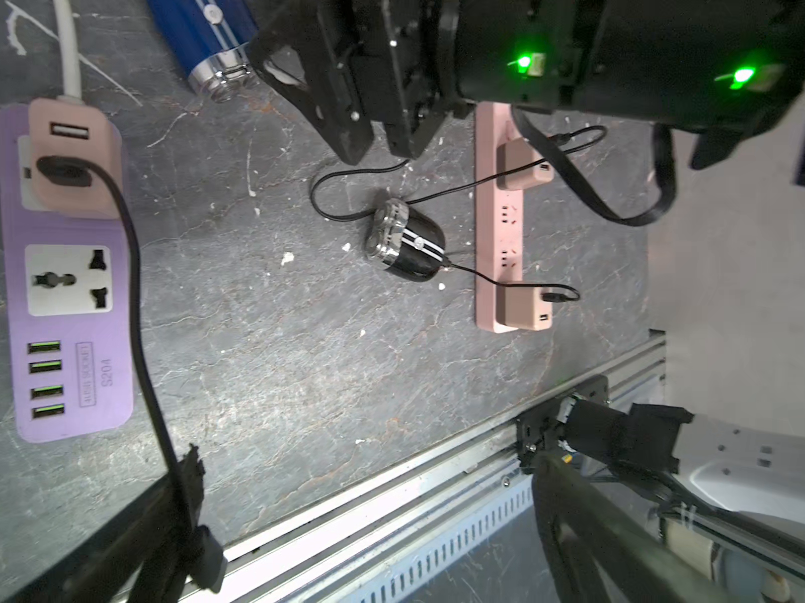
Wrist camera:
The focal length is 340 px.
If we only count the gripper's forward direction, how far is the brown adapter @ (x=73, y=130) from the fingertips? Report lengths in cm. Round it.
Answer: 11
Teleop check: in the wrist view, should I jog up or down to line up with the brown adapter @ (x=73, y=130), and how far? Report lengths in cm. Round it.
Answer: up 8
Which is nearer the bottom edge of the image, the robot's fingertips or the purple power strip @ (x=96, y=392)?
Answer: the robot's fingertips
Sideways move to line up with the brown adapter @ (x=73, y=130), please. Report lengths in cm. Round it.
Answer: left 14
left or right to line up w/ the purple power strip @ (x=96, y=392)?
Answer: left
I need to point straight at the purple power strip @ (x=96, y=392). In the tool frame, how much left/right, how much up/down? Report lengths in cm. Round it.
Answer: left 15 / down 4
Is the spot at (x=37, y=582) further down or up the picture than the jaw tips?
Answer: down
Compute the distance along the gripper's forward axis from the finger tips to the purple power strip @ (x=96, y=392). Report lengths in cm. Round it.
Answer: 8
